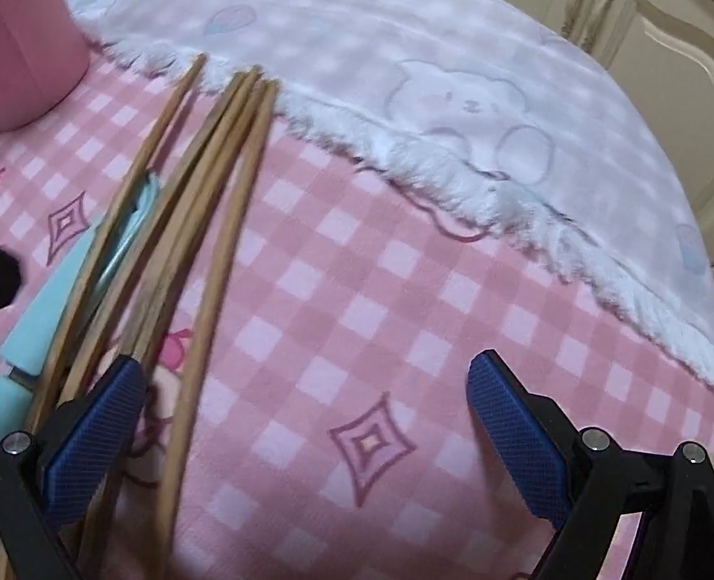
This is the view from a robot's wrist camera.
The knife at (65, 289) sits 0.12m from the camera.
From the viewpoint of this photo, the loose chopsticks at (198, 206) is 0.14m away.
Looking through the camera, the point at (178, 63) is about 0.17m away.
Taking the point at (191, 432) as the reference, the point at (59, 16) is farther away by 0.02m.
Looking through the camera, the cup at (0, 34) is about 0.11m away.
